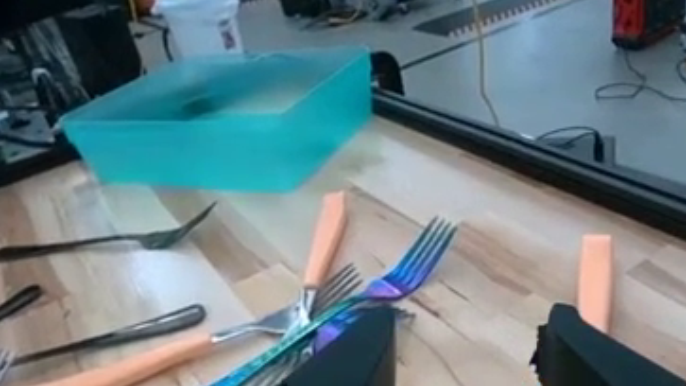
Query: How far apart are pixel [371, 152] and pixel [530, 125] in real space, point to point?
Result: ~239.8 centimetres
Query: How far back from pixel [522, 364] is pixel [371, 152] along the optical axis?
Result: ~27.1 centimetres
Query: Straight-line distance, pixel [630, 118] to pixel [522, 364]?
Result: ~265.2 centimetres
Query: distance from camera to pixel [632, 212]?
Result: ~38.0 centimetres
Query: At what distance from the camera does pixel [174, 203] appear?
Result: ~54.8 centimetres
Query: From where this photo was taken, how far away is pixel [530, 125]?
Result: ~279.0 centimetres
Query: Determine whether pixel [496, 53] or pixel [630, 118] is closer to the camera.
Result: pixel [630, 118]
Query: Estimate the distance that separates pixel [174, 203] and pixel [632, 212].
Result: ~37.2 centimetres
